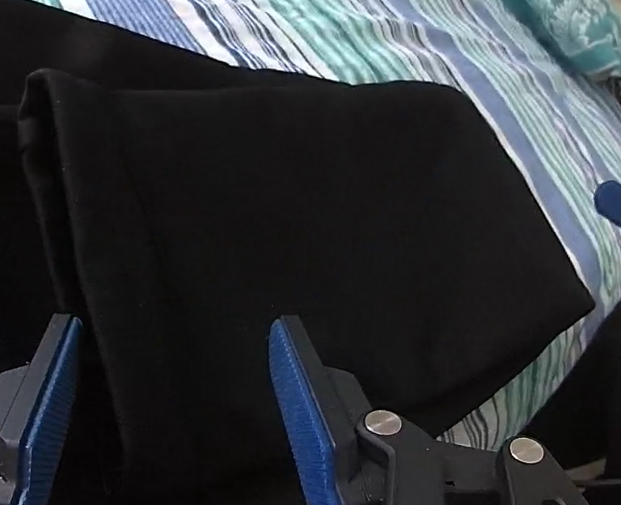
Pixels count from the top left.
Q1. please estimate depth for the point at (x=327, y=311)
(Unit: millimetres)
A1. 172 millimetres.

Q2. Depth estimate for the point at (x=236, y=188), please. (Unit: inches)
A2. 6.5 inches.

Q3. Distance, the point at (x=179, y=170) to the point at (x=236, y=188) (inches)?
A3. 0.8 inches.

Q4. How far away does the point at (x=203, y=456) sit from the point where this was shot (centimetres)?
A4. 12.6 centimetres.

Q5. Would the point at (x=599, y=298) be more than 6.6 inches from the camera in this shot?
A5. Yes.

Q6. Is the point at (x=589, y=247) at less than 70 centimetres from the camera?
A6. Yes.

